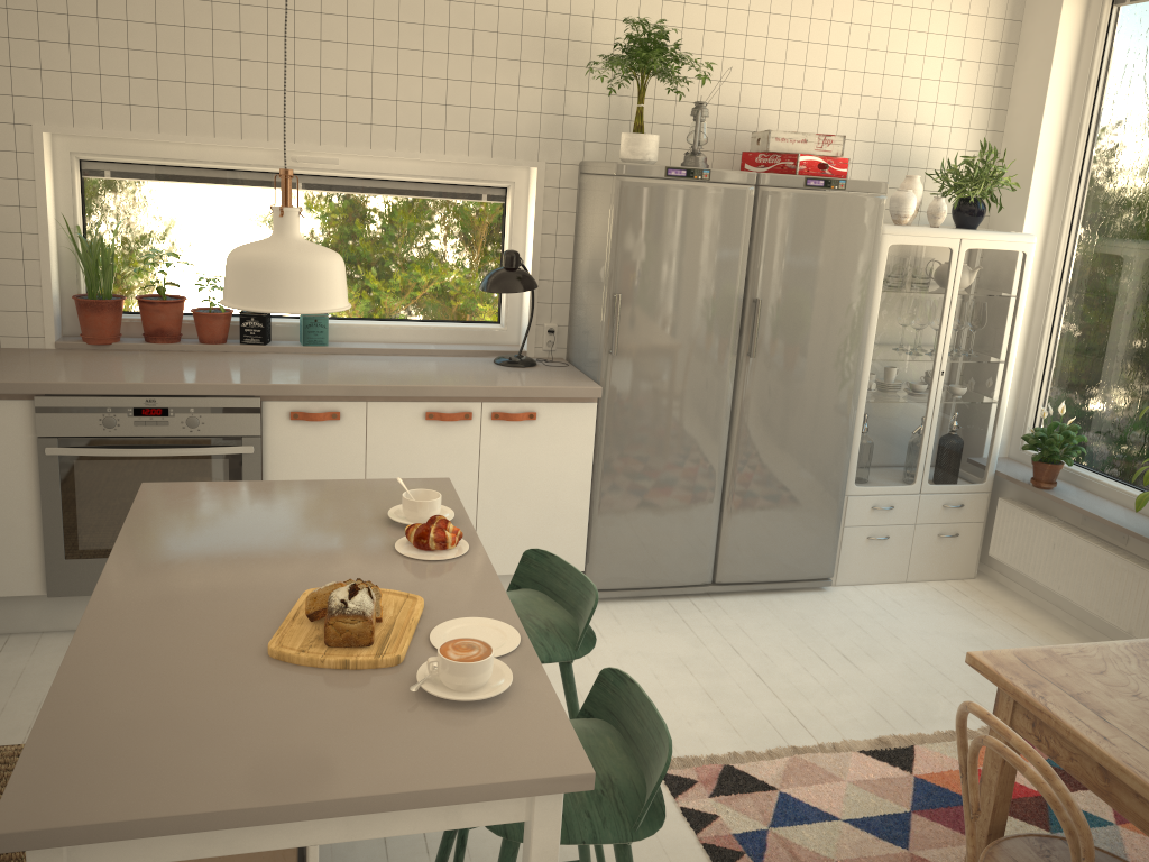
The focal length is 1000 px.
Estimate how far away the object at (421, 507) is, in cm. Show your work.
Opposite edges: (401, 504), (440, 504)
Physical span ≈ 9.5 cm
Span in pixels = 440 − 401 = 39 px
Depth = focal length × physical span ÷ span in pixels = 1000 × 9.5 ÷ 39 = 243.6 cm
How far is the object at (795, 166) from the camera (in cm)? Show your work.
Opposite edges: (741, 160), (849, 168)
Physical span ≈ 44.5 cm
Span in pixels = √((849 − 741)² + (168 − 160)²) = 108 px
Depth = focal length × physical span ÷ span in pixels = 1000 × 44.5 ÷ 108 = 412.0 cm
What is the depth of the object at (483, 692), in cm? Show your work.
Opposite edges: (416, 679), (512, 680)
Physical span ≈ 16.1 cm
Span in pixels = √((512 − 416)² + (680 − 679)²) = 96 px
Depth = focal length × physical span ÷ span in pixels = 1000 × 16.1 ÷ 96 = 167.7 cm
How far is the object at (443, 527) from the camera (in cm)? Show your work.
Opposite edges: (428, 519), (456, 544)
Physical span ≈ 8.6 cm
Span in pixels = √((456 − 428)² + (544 − 519)²) = 38 px
Depth = focal length × physical span ÷ span in pixels = 1000 × 8.6 ÷ 38 = 226.3 cm
